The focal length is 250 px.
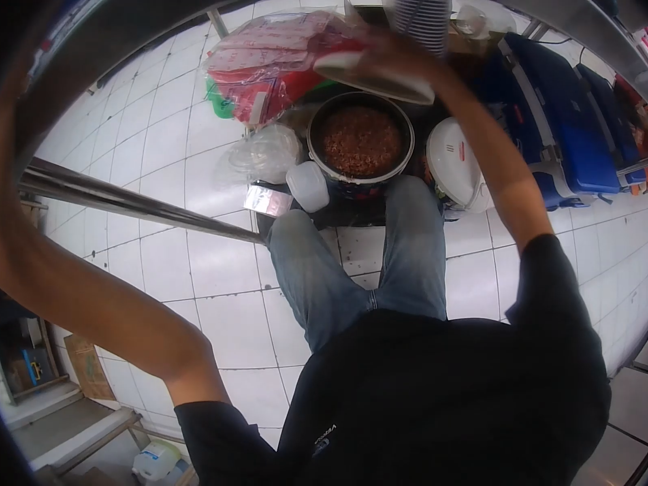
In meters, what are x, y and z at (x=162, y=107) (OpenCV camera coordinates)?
(-0.899, -0.736, 0.997)

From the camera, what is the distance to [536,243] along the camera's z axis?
0.739ft

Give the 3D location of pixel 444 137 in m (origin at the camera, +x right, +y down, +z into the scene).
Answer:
(0.280, -0.252, 0.498)

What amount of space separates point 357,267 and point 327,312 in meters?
0.33

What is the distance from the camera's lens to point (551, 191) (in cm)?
39.4

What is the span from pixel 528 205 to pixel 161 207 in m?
0.53

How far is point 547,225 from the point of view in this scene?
0.22 metres

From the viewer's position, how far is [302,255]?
0.59 metres

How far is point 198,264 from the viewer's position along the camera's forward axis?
0.91 m

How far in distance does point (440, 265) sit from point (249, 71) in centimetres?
62.5

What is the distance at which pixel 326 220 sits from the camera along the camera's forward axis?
0.77m

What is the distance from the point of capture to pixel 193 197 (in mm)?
933

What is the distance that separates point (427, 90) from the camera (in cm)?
32.9

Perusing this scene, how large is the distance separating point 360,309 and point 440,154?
40.8 cm

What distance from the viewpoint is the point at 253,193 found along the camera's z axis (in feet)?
2.43

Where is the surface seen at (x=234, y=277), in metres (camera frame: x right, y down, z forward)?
(-0.339, 0.128, 0.896)

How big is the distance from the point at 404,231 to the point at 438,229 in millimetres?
89

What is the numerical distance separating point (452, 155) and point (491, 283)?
1.833 ft
